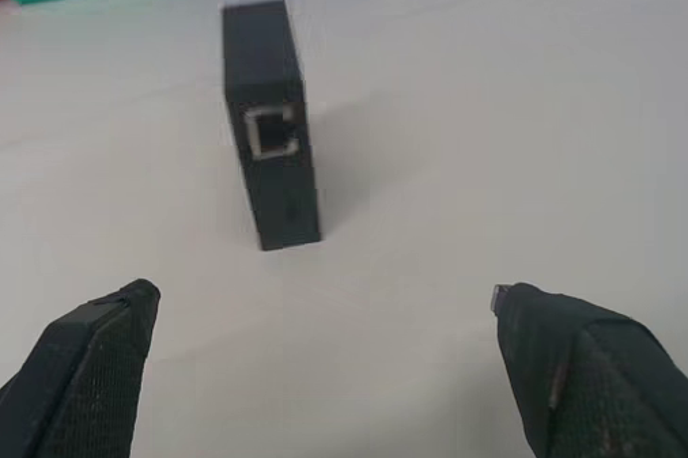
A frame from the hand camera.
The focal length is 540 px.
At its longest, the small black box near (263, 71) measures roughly 2.8 inches.
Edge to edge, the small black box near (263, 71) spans 0.7 inches.
